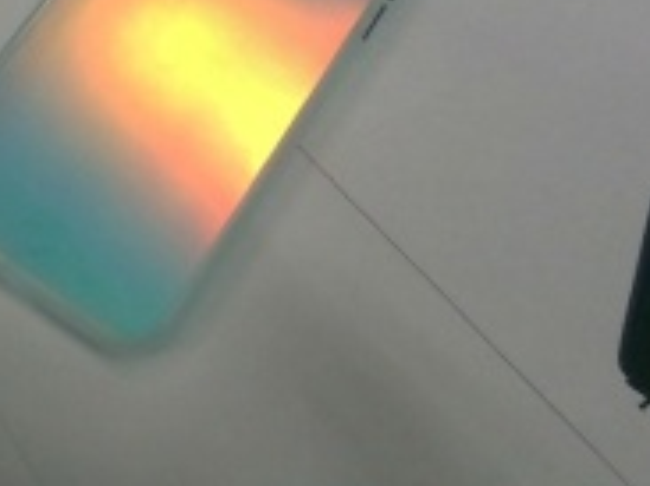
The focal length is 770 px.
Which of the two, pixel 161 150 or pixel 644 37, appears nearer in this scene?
pixel 161 150

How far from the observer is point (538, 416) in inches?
6.71

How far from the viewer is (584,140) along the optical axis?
188 mm

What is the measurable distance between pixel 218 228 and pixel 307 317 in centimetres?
2.7

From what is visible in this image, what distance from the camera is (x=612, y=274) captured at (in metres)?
0.18

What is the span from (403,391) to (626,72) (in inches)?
3.61

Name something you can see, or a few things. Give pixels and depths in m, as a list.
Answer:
- phone case (182,72): 0.177 m

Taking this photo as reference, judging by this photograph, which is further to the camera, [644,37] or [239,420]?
[644,37]

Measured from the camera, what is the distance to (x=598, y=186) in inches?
7.29

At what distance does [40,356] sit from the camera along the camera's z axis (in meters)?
0.17

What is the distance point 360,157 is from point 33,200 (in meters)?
0.08

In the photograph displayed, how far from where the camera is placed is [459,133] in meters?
0.19

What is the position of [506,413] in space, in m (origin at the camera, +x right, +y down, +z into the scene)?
(0.035, 0.034, 0.170)

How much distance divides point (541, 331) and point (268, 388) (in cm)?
5.8

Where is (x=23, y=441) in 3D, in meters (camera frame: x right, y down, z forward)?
(-0.065, 0.044, 0.162)

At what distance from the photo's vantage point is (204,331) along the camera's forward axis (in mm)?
171

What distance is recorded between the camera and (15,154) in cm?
16.9
